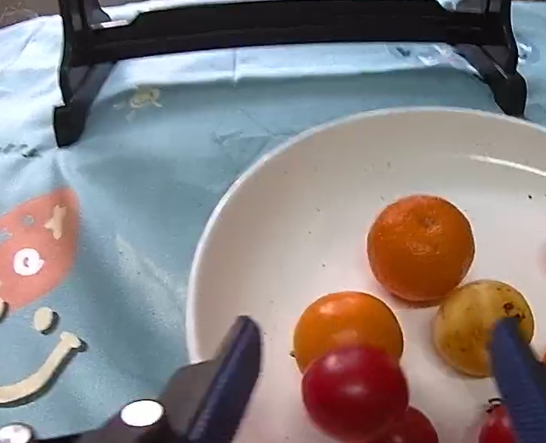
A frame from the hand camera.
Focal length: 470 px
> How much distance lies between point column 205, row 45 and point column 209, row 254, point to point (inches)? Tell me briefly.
About 8.7 inches.
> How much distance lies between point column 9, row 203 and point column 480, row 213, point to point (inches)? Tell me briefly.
About 11.0 inches.
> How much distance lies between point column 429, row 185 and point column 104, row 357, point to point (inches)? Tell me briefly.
About 7.5 inches.
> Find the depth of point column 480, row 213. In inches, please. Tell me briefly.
Maybe 9.3 inches.
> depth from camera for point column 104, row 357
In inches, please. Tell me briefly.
Roughly 7.6 inches from the viewpoint.
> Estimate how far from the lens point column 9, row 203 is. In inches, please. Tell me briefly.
Around 10.2 inches.
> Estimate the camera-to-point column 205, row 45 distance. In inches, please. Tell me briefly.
It's 13.7 inches away.
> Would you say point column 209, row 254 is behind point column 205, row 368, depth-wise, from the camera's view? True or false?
True.
